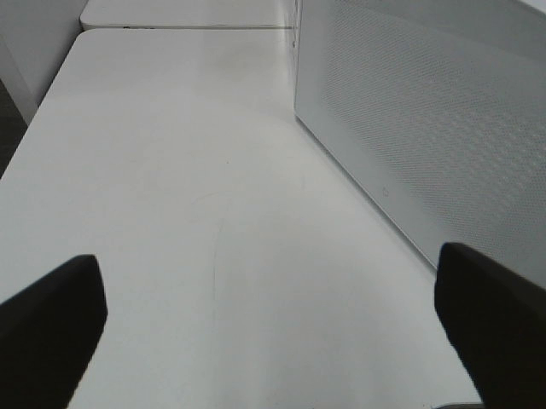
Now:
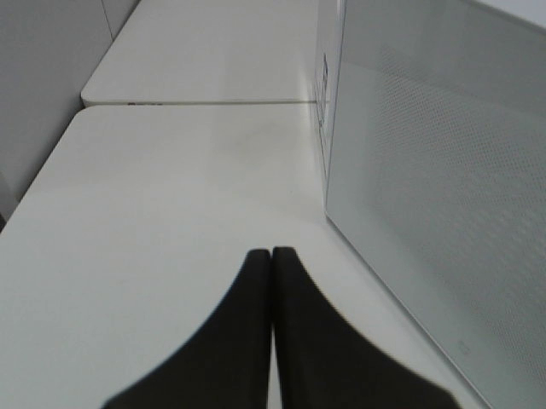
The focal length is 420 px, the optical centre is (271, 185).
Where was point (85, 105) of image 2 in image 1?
[84, 28]
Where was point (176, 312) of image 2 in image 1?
[179, 182]
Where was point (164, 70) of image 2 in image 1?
out of view
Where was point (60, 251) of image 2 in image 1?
[82, 142]
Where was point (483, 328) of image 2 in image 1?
[394, 174]
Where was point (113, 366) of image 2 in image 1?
[135, 215]
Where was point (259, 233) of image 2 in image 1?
[242, 130]
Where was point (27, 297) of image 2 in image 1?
[61, 173]
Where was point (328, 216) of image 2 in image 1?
[296, 115]
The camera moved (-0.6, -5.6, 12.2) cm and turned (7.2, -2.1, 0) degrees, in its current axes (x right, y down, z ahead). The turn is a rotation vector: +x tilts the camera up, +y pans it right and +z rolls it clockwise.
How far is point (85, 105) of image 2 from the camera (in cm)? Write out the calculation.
Match in image 1: (84, 28)
Lens distortion: small
Without the rotation = (84, 28) rotated by (-7.2, 2.1, 0) degrees = (109, 88)
Shift in x = 109 - 85 = 24 px
Pixels from centre = 109 - 271 = -162 px
Depth = (focal length · move right - pixels from centre · move ahead) / shift = (420 · (-0.6) - (-162) · 12.2) / 24 = (-252 - (-1976.4)) / 24 = 1724.4 / 24 = 71.9 cm
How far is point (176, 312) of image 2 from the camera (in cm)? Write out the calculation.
Match in image 1: (179, 182)
Lens distortion: small
Without the rotation = (179, 182) rotated by (-7.2, 2.1, 0) degrees = (194, 235)
Shift in y = 235 - 312 = -77 px
Pixels from centre = 235 - 185 = 50 px
Depth = (focal length · move down - pixels from centre · move ahead) / shift = (420 · (-5.6) - 50 · 12.2) / (-77) = (-2352 - 610) / (-77) = -2962 / (-77) = 38.5 cm
